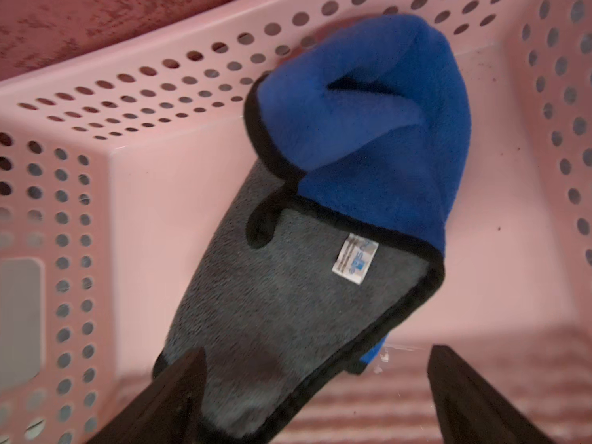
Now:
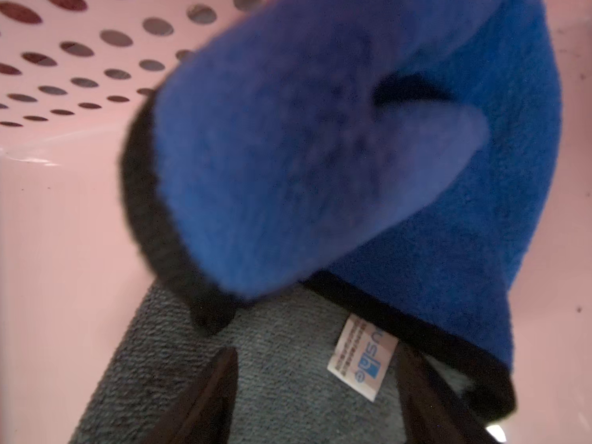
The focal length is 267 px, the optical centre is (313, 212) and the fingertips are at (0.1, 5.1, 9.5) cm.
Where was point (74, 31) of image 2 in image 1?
[170, 77]
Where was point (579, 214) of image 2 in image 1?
[496, 166]
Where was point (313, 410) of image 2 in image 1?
[324, 301]
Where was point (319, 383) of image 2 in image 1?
[328, 284]
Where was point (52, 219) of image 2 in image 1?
[147, 193]
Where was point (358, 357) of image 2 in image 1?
[351, 260]
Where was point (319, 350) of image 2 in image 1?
[327, 263]
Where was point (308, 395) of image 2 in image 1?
[321, 292]
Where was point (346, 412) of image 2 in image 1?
[345, 298]
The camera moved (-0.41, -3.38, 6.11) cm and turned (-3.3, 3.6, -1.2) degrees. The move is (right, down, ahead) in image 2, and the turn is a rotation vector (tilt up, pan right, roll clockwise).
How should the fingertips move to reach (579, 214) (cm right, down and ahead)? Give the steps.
In image 1: (496, 166)
Lens distortion: small
Without the rotation = (496, 166) rotated by (3.3, -3.6, 1.2) degrees = (475, 156)
Disparity in x = 475 − 579 = -104 px
Pixels from centre = 475 − 313 = 162 px
Depth = (focal length × move right − pixels from centre × move ahead) / disparity = (267 × (-0.41) − 162 × 6.11) / (-104) = (-109.47 − 989.82) / (-104) = -1099.29 / (-104) = 10.6 cm
Right of the camera = (x − centre x) × depth / focal length = (579 − 313) × 10.6 / 267 = 10.6 cm
Down from the camera = (y − centre y) × depth / focal length = (214 − 212) × 10.6 / 267 = 0.1 cm
Offset = (right, down, depth) − fingertips = (10.6, 0.1, 10.6) − (0.1, 5.1, 9.5) = (10.5, -5.0, 1.1) cm
If I closed now, would that point be between the fingertips? no
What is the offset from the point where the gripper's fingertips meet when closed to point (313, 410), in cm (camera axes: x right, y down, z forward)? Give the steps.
In image 1: (324, 301)
Lens distortion: small
Without the rotation = (324, 301) rotated by (3.3, -3.6, 1.2) degrees = (305, 284)
Disparity in y = 284 − 410 = -126 px
Pixels from centre = 284 − 212 = 72 px
Depth = (focal length × move down − pixels from centre × move ahead) / disparity = (267 × (-3.38) − 72 × 6.11) / (-126) = (-902.46 − 439.92) / (-126) = -1342.38 / (-126) = 10.7 cm
Right of the camera ≈ 0.0 cm
Down from the camera ≈ 7.4 cm
Offset = (right, down, depth) − fingertips = (0.0, 7.4, 10.7) − (0.1, 5.1, 9.5) = (-0.1, 2.3, 1.2) cm
If I closed now, would that point be between the fingertips? no
